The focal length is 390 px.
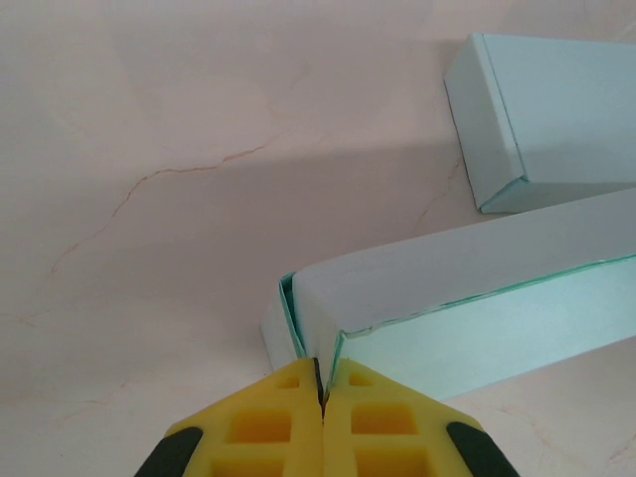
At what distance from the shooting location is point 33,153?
204 mm

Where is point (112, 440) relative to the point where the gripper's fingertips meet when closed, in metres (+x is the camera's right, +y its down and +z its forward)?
(-0.091, 0.053, 0.075)

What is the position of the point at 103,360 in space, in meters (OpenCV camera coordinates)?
(-0.099, 0.056, 0.178)

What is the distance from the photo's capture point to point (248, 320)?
7.70 inches

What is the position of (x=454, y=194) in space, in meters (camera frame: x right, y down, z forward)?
(0.085, -0.027, 0.243)

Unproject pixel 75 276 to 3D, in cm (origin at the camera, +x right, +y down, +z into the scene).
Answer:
(-11.8, 1.9, 18.7)

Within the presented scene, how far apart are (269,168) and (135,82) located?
95mm

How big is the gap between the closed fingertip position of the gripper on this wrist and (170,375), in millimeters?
116

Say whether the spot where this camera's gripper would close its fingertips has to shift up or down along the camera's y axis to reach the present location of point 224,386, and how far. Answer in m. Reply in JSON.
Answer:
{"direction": "down", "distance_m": 0.035}

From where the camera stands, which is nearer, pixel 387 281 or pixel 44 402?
pixel 387 281

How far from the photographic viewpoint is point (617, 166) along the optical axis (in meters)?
0.219

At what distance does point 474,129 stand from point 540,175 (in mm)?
51

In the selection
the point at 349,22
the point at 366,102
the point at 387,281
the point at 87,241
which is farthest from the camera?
the point at 349,22

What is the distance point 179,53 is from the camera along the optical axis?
0.241 meters

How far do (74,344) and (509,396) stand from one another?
219 mm

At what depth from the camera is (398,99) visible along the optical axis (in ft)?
0.852

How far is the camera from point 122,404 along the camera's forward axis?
0.173 meters

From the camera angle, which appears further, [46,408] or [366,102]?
[366,102]

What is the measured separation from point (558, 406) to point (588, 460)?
28 mm

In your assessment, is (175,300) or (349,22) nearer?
(175,300)

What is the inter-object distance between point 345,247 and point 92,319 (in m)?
0.130

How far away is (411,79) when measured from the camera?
0.879 feet

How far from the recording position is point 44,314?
0.180 m

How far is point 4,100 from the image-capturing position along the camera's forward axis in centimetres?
21.0

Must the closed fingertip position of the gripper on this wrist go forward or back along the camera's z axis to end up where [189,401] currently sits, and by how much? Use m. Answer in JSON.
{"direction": "forward", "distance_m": 0.085}

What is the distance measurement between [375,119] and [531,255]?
0.161 m

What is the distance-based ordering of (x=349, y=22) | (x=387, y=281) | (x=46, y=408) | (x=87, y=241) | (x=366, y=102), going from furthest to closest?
1. (x=349, y=22)
2. (x=366, y=102)
3. (x=87, y=241)
4. (x=46, y=408)
5. (x=387, y=281)
